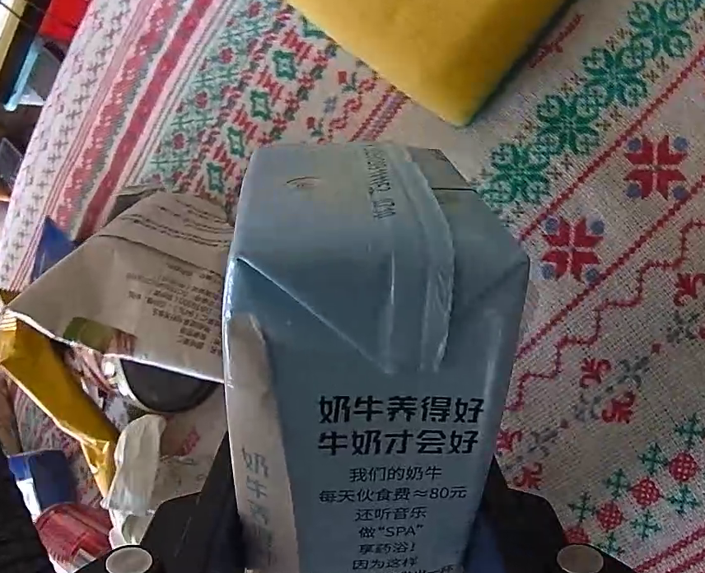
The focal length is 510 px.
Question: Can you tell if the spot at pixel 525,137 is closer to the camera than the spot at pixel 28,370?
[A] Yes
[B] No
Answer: [A] Yes

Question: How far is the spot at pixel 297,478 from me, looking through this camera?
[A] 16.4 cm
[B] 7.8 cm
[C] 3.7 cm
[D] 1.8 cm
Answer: [B] 7.8 cm

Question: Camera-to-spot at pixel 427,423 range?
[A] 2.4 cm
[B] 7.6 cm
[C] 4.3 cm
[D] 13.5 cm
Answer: [B] 7.6 cm

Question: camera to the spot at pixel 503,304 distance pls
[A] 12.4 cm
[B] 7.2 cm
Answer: [B] 7.2 cm

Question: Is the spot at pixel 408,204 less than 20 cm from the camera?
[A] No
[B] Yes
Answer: [B] Yes

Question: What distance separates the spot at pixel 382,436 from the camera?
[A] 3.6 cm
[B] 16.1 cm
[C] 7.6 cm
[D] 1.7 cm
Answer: [C] 7.6 cm

